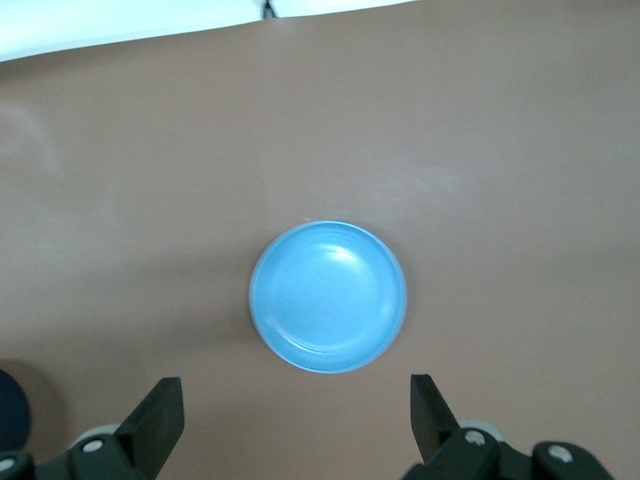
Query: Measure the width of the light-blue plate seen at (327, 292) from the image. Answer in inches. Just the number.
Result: 8.0
